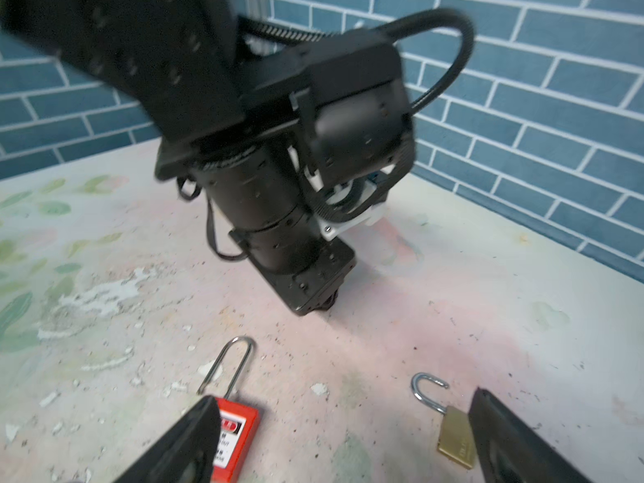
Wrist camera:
If the picture were rotated 270 degrees clockwise, would the larger brass padlock at <456, 439> appear below or above the red padlock at <240, 416>?
[a] above [b] below
[a] above

After mirroring the image horizontally, which of the two has the smaller x coordinate, the red padlock at <240, 416> or the larger brass padlock at <456, 439>?
[a] the larger brass padlock [b] the red padlock
[a] the larger brass padlock

